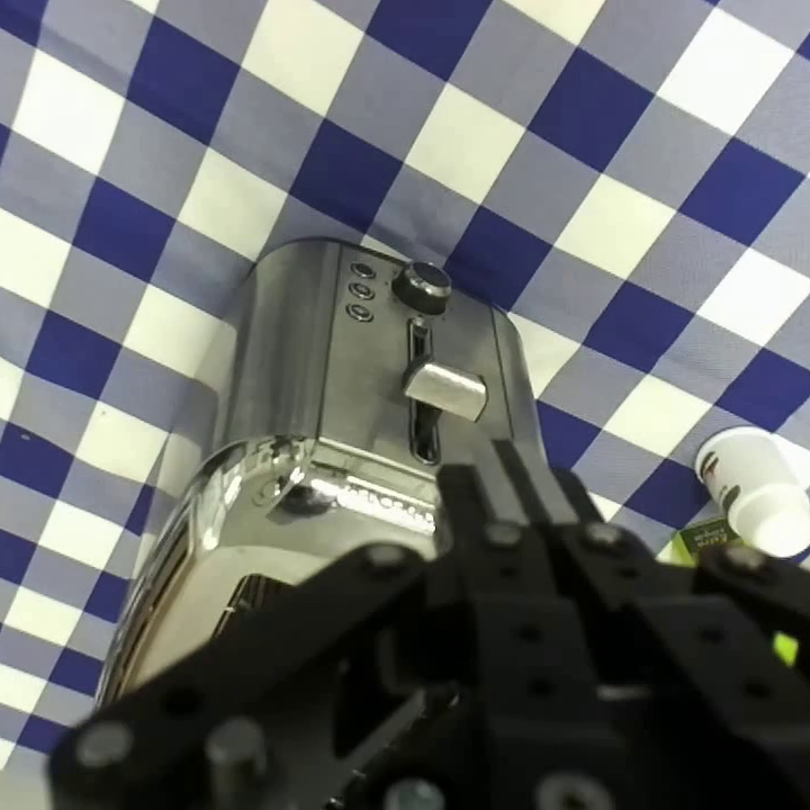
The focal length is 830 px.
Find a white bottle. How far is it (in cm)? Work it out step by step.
Pixel: (752, 485)
Edge pixels: (719, 513), (796, 474)
Apparent size = √((796 - 719)² + (513 - 474)²) = 86 px
Physical size ≈ 4.2 cm
Depth = focal length · physical size / apparent size = 830 · 4.2 / 86 = 40.5 cm
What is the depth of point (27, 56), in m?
0.370
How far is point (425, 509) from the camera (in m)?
0.276
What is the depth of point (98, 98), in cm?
37.8
